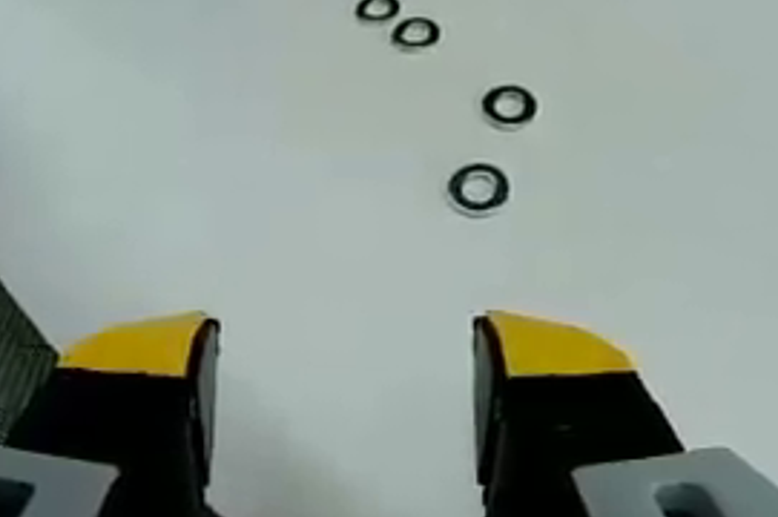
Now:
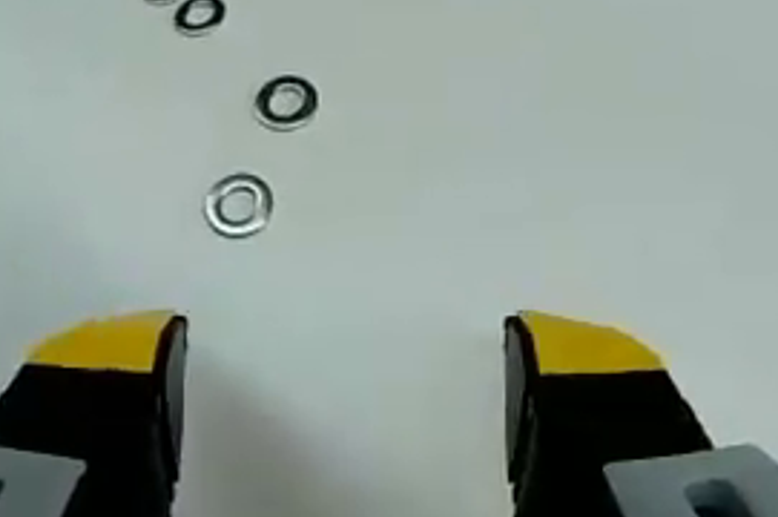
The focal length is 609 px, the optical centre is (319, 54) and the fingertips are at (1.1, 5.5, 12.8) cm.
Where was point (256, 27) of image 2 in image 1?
[469, 46]
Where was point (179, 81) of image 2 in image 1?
[402, 89]
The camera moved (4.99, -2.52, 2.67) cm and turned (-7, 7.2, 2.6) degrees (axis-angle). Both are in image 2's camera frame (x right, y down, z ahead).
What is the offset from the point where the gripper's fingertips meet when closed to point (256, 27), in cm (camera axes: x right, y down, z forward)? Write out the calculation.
Same point in image 1: (469, 46)
Lens distortion: small
With the camera's turn undone = (469, 46) rotated by (7, -7.2, -2.6) degrees = (389, -33)
Parallax in x = 389 − 256 = 133 px
Pixels from centre = 389 − 319 = 70 px
Depth = (focal length × move right − pixels from centre × move ahead) ÷ parallax = (609 × 4.99 − 70 × 2.67) ÷ 133 = (3038.91 − 186.9) ÷ 133 = 2852.01 ÷ 133 = 21.4 cm
Right of the camera = (x − centre x) × depth ÷ focal length = (256 − 319) × 21.4 ÷ 609 = -2.2 cm
Down from the camera = (y − centre y) × depth ÷ focal length = (27 − 54) × 21.4 ÷ 609 = -0.9 cm
Offset = (right, down, depth) − fingertips = (-2.2, -0.9, 21.4) − (1.1, 5.5, 12.8) = (-3.3, -6.4, 8.6) cm
Between the fingers? no
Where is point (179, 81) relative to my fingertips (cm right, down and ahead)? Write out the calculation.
Same point in image 1: (402, 89)
Lens distortion: small
With the camera's turn undone = (402, 89) rotated by (7, -7.2, -2.6) degrees = (325, 12)
Parallax in x = 325 − 179 = 146 px
Pixels from centre = 325 − 319 = 6 px
Depth = (focal length × move right − pixels from centre × move ahead) ÷ parallax = (609 × 4.99 − 6 × 2.67) ÷ 146 = (3038.91 − 16.02) ÷ 146 = 3022.89 ÷ 146 = 20.7 cm
Right of the camera = (x − centre x) × depth ÷ focal length = (179 − 319) × 20.7 ÷ 609 = -4.8 cm
Down from the camera = (y − centre y) × depth ÷ focal length = (81 − 54) × 20.7 ÷ 609 = 0.9 cm
Offset = (right, down, depth) − fingertips = (-4.8, 0.9, 20.7) − (1.1, 5.5, 12.8) = (-5.9, -4.6, 7.9) cm
Between the fingers? no
